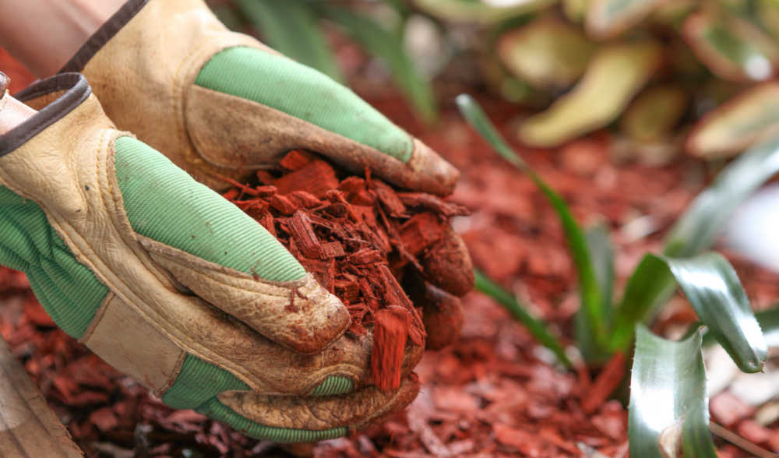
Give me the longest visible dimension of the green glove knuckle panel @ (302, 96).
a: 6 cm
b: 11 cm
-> b
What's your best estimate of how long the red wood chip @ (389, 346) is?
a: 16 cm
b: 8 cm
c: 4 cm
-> c
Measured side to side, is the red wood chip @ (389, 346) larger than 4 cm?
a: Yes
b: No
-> b
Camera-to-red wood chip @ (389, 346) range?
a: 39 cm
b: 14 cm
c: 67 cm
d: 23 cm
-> a
